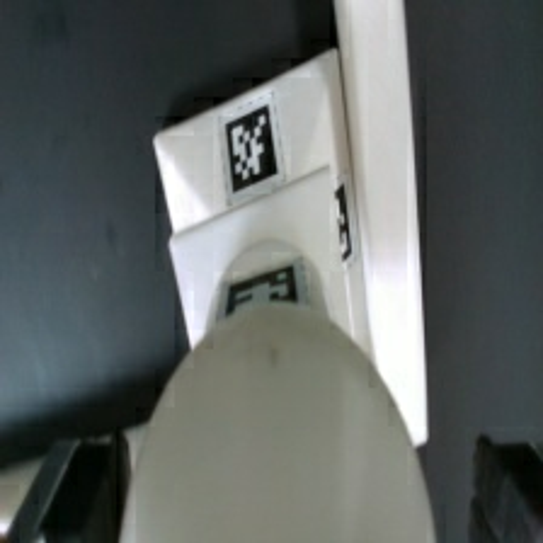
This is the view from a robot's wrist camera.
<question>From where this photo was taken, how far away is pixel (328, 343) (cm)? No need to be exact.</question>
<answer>7 centimeters or so.</answer>
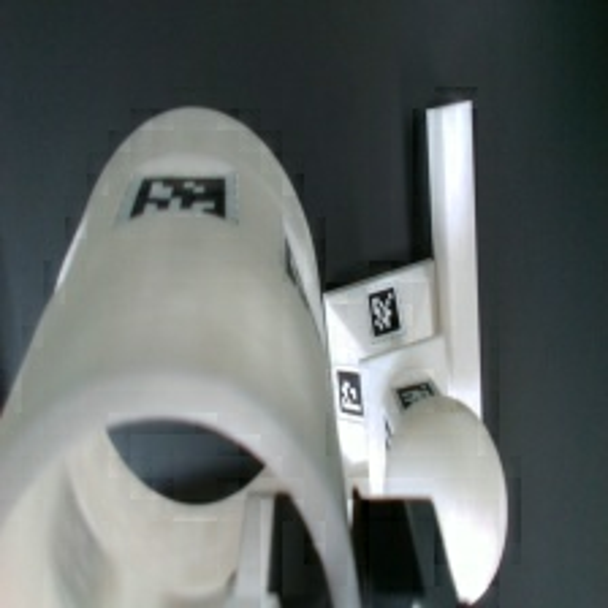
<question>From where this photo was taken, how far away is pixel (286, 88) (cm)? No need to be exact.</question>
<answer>31 centimeters or so.</answer>
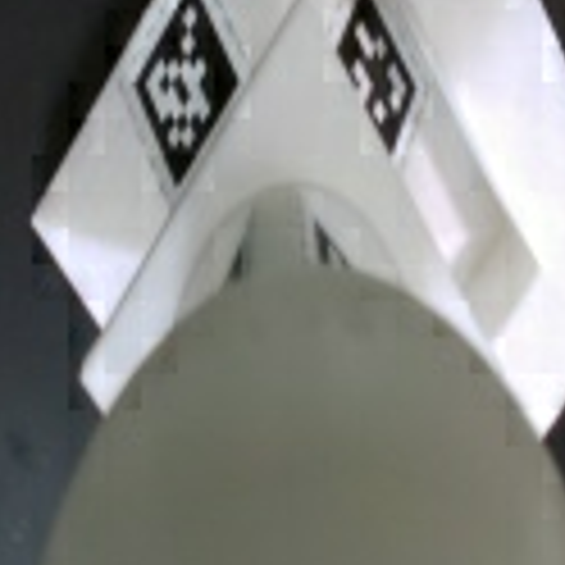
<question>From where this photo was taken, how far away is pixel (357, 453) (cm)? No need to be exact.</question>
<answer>6 centimeters or so.</answer>
